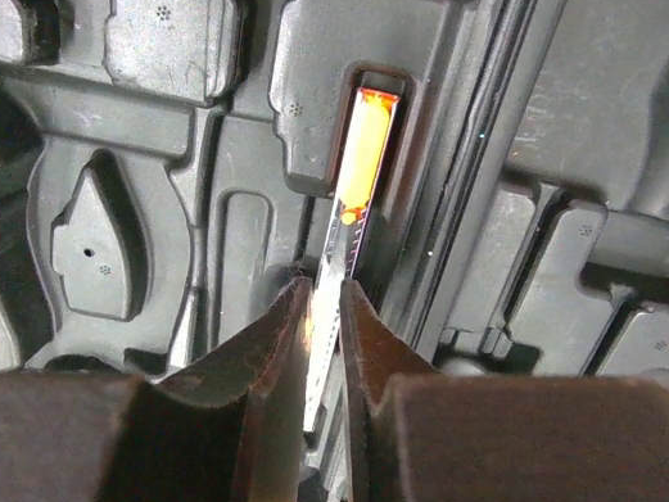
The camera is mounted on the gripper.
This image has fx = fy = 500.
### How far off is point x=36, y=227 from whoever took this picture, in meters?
0.168 m.

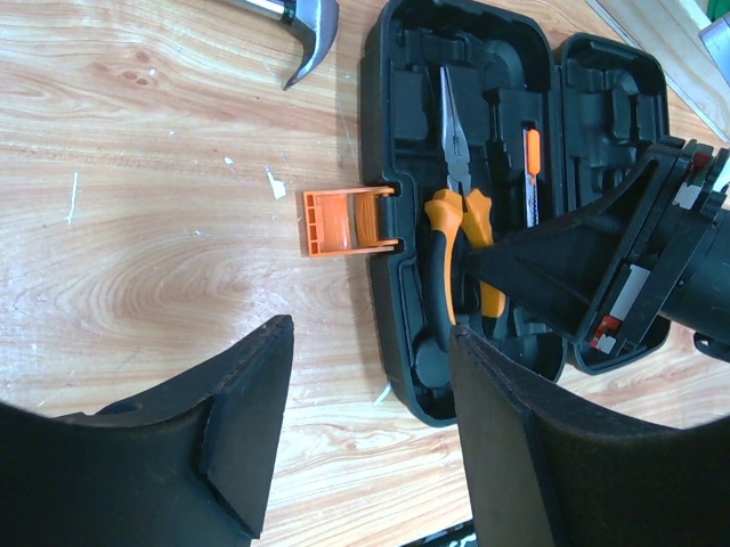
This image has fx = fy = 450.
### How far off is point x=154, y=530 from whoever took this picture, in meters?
0.064 m.

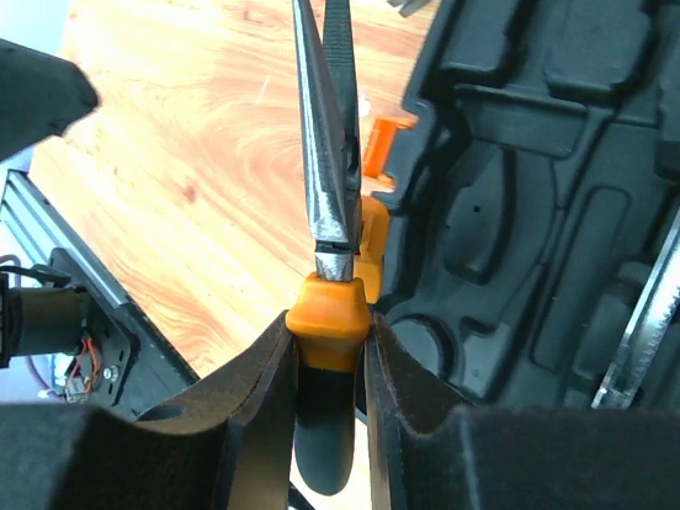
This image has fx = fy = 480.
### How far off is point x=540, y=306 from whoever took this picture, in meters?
0.198 m.

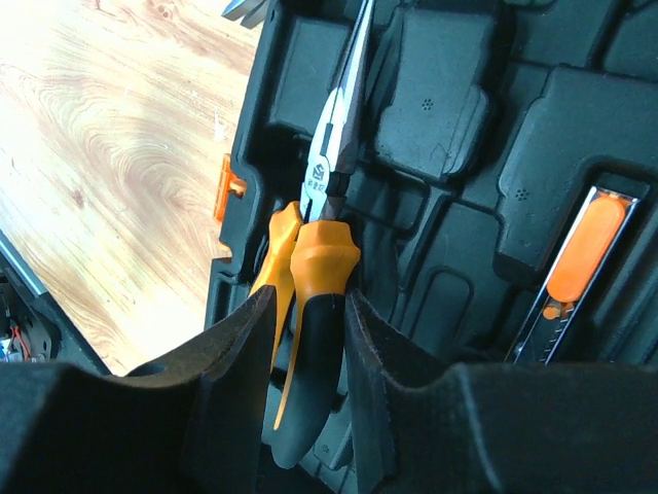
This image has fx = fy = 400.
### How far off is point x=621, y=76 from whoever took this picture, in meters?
0.094 m.

